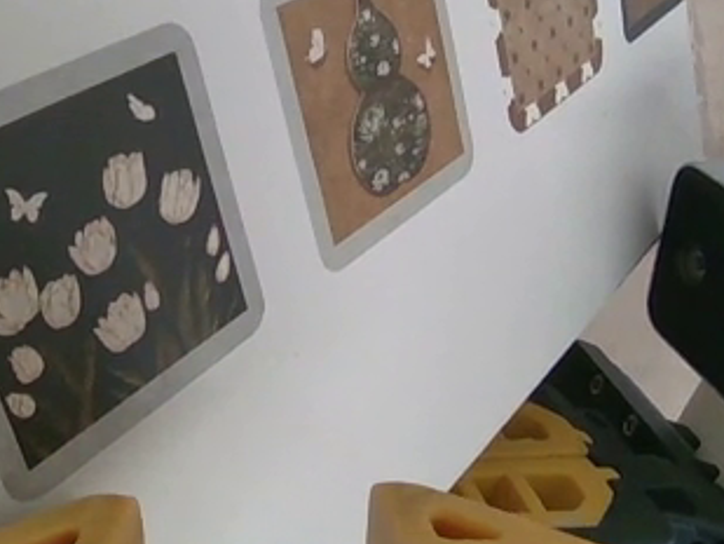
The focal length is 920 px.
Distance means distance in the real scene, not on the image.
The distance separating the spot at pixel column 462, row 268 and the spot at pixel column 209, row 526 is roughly 59 mm.
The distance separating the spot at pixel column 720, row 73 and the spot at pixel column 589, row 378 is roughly 326 mm.
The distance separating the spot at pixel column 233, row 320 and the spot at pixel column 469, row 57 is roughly 61 mm.
